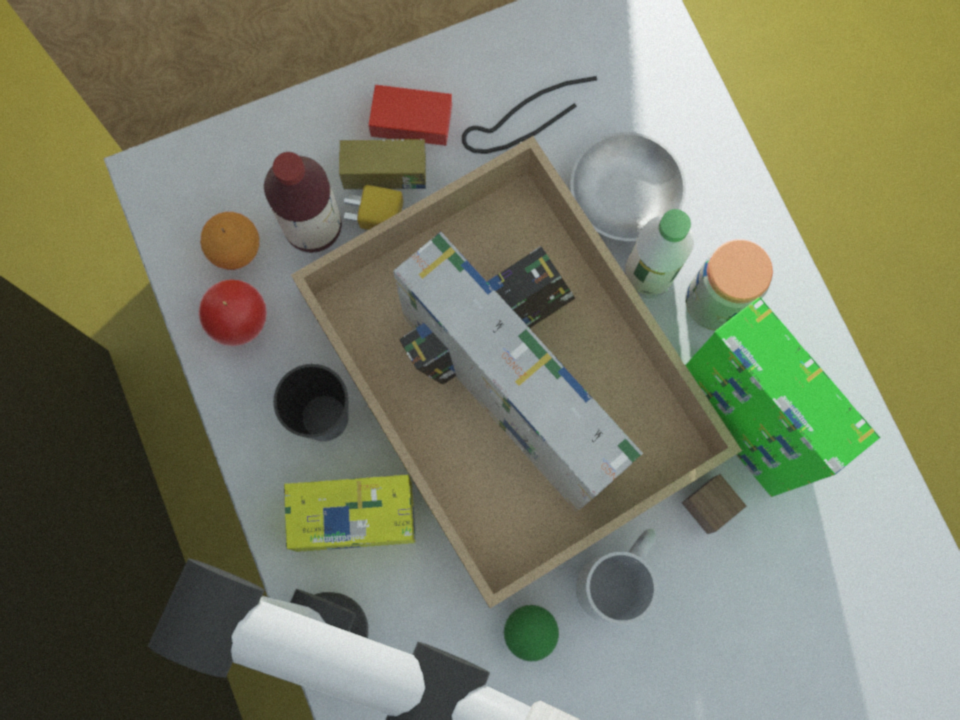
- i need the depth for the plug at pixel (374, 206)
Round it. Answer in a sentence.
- The camera is 4 ft from the plug at pixel (374, 206).
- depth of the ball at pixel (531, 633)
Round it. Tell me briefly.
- Maybe 4 ft.
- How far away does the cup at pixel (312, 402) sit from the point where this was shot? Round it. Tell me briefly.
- Looks like 4 ft.
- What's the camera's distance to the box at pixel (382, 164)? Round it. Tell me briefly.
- Approximately 4 ft.
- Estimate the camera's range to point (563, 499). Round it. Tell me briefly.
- 4 ft.
